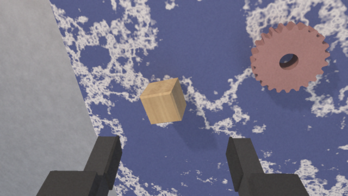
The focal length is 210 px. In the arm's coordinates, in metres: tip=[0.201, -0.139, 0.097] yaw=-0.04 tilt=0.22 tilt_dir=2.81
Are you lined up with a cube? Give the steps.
Cube: at (164, 101)
Going straight down, the gripper lands at: (189, 95)
Offset right in the image ~ -0.014 m
Offset up in the image ~ 0.006 m, ignoring height (the point only appears below the landing spot because of the viewpoint)
Image right, in the arm's axes = (cos(yaw), sin(yaw)) = (cos(-0.04), sin(-0.04)) = (0.999, -0.040)
Image up, in the arm's axes = (-sin(yaw), cos(yaw)) = (0.040, 0.999)
Move = offset right * image right + offset up * image up = -0.014 * (0.999, -0.040) + 0.006 * (0.040, 0.999) = (-0.014, 0.007) m
New position = tip + move = (0.201, -0.139) + (-0.014, 0.007) = (0.187, -0.132) m
Distance to move = sqrt((-0.014)**2 + 0.007**2) = 0.016 m
Lined up (within 0.02 m)? 0.016 < 0.02, so yes
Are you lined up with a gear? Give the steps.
Gear: at (298, 64)
Going straight down, the gripper lands at: (189, 95)
Offset right in the image ~ 0.066 m
Offset up in the image ~ 0.036 m
Image right, in the arm's axes = (cos(yaw), sin(yaw)) = (cos(-0.04), sin(-0.04)) = (0.999, -0.040)
Image up, in the arm's axes = (-sin(yaw), cos(yaw)) = (0.040, 0.999)
Move = offset right * image right + offset up * image up = 0.066 * (0.999, -0.040) + 0.036 * (0.040, 0.999) = (0.067, 0.033) m
New position = tip + move = (0.201, -0.139) + (0.067, 0.033) = (0.268, -0.106) m
Distance to move = sqrt(0.067**2 + 0.033**2) = 0.075 m
Lined up (within 0.02 m)? 0.075 >= 0.02, so no
